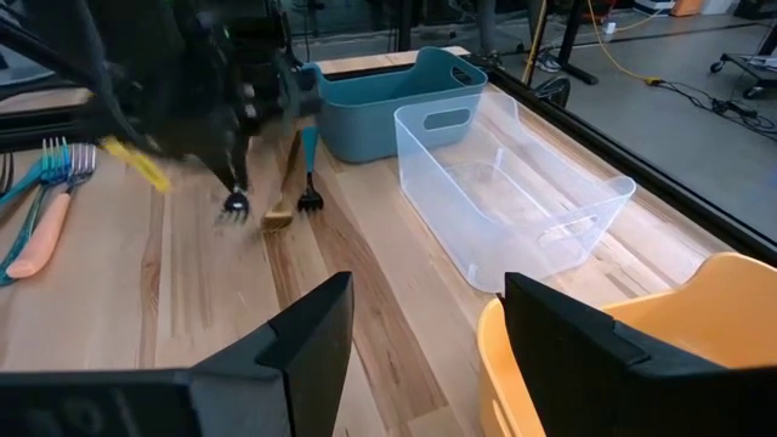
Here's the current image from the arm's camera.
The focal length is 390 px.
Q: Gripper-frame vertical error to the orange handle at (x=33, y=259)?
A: Down: 89 millimetres.
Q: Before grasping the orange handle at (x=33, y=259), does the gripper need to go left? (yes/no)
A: Yes.
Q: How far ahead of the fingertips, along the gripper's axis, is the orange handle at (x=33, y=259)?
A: 191 millimetres.
